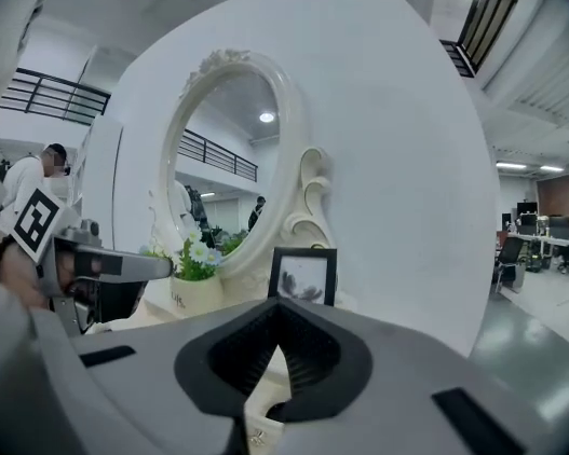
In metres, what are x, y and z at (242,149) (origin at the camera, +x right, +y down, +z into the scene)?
(-0.113, -0.211, 0.405)

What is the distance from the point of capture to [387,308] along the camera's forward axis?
0.280m

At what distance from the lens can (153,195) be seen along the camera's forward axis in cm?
49.5

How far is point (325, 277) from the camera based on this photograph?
0.256 metres

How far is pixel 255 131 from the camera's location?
381 millimetres

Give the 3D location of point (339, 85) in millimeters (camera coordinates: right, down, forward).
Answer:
(126, -315, 284)

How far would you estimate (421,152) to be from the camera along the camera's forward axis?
246mm

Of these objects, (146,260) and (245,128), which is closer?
(146,260)

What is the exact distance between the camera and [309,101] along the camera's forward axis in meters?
0.310

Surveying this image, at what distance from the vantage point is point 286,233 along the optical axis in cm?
31.4

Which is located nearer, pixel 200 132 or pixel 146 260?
pixel 146 260

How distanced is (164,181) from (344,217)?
0.598 metres

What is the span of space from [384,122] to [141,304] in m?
0.800

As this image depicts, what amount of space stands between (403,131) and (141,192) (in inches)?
40.87

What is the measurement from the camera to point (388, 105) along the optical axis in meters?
0.257

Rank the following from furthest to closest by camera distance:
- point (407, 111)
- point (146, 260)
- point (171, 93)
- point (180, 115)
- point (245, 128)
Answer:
point (171, 93) → point (180, 115) → point (245, 128) → point (407, 111) → point (146, 260)

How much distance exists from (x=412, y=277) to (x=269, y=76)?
54.0 cm

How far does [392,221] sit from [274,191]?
23.1 cm

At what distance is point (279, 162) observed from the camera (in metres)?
0.308

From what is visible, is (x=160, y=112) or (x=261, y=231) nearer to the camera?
(x=261, y=231)

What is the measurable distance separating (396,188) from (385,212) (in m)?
0.052

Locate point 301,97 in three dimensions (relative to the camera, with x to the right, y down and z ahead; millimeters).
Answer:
(42, -300, 315)

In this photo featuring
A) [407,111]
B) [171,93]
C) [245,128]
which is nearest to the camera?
[407,111]
